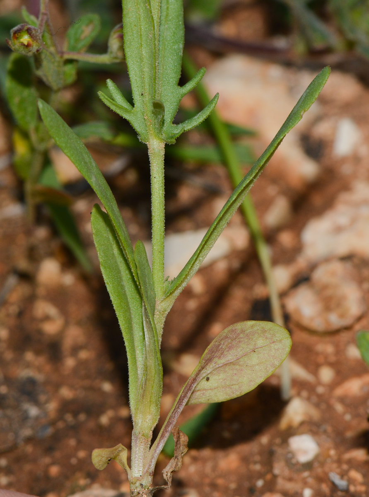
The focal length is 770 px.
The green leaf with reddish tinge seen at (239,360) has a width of 9 millimetres.
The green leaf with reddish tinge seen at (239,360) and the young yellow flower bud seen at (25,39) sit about 57 millimetres from each other.
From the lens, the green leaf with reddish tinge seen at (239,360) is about 107 millimetres away.
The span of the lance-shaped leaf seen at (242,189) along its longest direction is 40 millimetres.
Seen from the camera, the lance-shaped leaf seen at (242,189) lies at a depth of 105 millimetres.
